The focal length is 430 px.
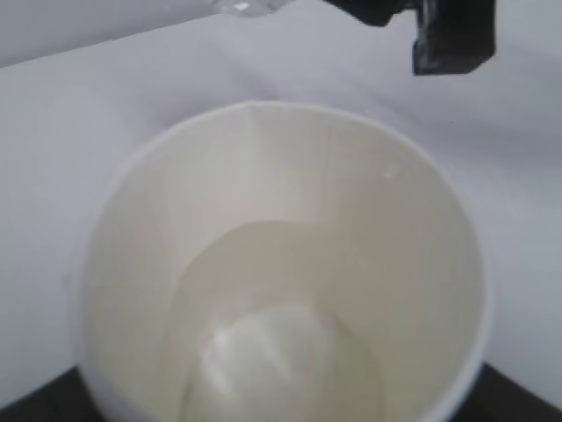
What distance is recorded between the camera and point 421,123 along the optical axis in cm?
31.7

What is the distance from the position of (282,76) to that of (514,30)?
25.4cm

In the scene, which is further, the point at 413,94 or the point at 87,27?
the point at 87,27

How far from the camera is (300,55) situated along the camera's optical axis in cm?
39.2

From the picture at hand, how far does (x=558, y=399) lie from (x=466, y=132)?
187mm

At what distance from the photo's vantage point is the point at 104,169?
273 millimetres

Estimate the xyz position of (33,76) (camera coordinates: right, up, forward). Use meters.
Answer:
(-0.202, 0.098, 0.356)

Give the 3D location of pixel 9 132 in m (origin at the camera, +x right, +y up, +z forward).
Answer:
(-0.187, 0.044, 0.300)

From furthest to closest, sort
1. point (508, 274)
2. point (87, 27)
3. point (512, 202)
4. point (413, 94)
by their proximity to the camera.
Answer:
point (87, 27) > point (413, 94) > point (512, 202) > point (508, 274)

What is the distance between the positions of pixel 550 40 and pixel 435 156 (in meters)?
0.24

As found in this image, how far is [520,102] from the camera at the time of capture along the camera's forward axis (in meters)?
0.34

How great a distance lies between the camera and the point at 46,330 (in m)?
0.19

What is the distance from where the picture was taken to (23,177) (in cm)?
26.7

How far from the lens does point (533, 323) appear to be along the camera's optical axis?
0.659 ft

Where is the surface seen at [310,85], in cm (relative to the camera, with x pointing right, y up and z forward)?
(2.4, 9.1, 35.3)

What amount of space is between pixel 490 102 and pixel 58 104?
0.33 m

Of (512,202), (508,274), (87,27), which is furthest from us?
(87,27)

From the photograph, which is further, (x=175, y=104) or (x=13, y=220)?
(x=175, y=104)

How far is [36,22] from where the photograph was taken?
36.8 centimetres

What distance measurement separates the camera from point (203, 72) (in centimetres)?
36.6

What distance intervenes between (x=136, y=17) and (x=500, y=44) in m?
0.35

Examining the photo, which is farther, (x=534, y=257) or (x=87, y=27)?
(x=87, y=27)

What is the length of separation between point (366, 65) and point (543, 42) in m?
0.19
